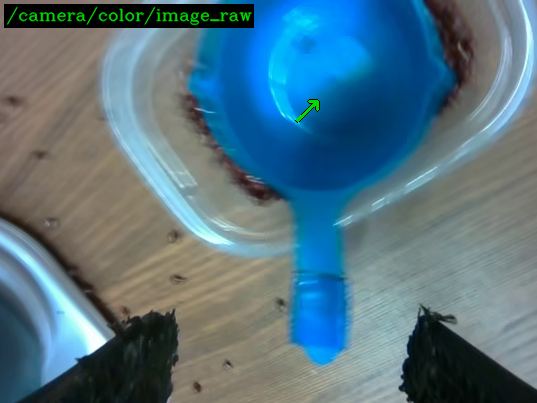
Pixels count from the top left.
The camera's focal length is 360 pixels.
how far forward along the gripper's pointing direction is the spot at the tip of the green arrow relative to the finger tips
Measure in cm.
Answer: 11.3 centimetres
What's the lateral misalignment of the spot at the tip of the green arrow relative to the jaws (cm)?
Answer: right: 0.9 centimetres
